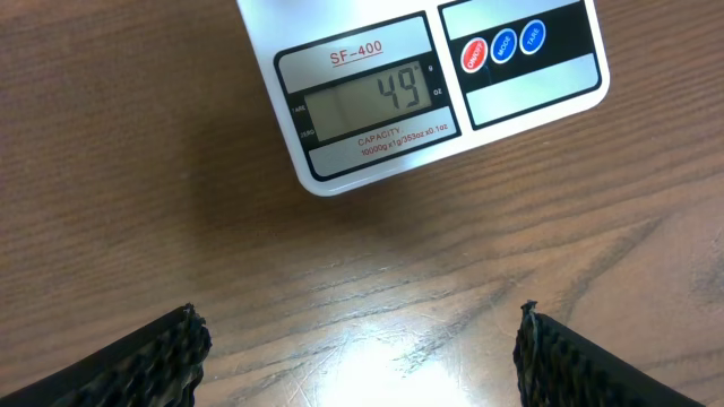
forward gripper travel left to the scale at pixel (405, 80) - 91 millimeters
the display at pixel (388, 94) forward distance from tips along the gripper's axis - 88 millimeters
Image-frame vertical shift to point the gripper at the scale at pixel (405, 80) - up
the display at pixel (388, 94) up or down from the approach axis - up
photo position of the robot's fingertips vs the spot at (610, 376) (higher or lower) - higher
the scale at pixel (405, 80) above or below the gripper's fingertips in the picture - above
